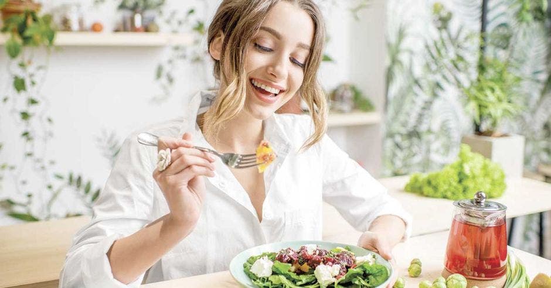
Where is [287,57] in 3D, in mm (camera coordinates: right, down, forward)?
(32, -230, 1457)

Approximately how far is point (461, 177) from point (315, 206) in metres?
0.92

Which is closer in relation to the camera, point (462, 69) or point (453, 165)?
point (453, 165)

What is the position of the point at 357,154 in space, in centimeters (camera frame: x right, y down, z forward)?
(70, 9, 471)

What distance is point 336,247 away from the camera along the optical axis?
1.34 m

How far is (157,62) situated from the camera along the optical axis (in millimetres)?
3918

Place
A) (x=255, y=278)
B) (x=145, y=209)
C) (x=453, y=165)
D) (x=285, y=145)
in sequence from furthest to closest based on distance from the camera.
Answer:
(x=453, y=165) > (x=285, y=145) > (x=145, y=209) > (x=255, y=278)

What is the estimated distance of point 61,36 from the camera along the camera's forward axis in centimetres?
332

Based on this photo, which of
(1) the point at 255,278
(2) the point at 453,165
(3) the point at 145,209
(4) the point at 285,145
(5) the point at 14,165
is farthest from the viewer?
(5) the point at 14,165

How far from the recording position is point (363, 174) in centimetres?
179

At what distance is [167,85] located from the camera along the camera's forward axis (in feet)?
13.0

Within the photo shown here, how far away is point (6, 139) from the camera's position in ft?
11.6

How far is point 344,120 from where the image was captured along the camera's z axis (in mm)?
4199

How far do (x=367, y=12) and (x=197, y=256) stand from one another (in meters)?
3.32

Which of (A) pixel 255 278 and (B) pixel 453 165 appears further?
(B) pixel 453 165

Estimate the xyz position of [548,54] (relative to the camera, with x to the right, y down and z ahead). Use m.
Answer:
(1.86, -0.61, 3.75)

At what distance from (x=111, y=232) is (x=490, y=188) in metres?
1.65

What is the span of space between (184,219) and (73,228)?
114 centimetres

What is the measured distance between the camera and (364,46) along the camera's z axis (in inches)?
176

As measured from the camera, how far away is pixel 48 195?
3732mm

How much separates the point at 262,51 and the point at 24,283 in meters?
0.99

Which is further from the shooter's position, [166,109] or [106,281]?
[166,109]

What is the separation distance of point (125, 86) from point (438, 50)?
222 cm
